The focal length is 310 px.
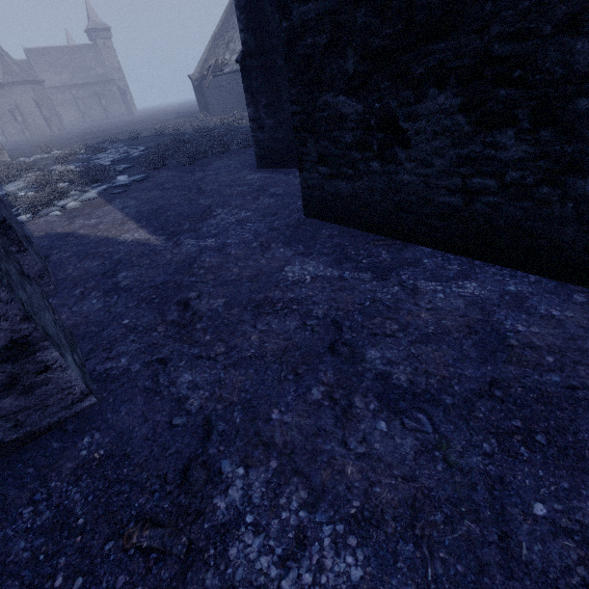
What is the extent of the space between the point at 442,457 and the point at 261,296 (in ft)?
6.66

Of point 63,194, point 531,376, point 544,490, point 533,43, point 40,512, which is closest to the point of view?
point 544,490

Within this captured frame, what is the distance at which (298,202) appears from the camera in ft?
17.3

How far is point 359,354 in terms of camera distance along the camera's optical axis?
2290mm

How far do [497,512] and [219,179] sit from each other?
301 inches

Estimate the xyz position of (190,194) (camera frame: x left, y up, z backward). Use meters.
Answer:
(2.27, 2.18, -6.74)

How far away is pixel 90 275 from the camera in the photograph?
408 centimetres

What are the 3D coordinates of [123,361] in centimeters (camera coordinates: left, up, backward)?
(144, -56, -259)

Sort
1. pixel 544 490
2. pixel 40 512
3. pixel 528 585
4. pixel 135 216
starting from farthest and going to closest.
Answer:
pixel 135 216 → pixel 40 512 → pixel 544 490 → pixel 528 585

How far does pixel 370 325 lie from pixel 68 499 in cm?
224

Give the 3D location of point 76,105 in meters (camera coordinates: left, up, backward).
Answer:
(44.04, 38.16, -62.62)

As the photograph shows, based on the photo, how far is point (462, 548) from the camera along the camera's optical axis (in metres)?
1.31

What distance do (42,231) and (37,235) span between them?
7.3 inches

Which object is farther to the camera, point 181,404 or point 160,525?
point 181,404

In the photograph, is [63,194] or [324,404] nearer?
[324,404]

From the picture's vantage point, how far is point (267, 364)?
2329mm

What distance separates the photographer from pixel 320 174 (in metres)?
4.05

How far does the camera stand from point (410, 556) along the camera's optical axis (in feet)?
4.30

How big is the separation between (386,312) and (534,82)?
191 cm

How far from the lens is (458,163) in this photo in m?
2.77

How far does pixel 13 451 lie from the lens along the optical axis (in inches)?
78.6

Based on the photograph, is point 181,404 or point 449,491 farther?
point 181,404

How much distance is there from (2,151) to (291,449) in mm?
28583
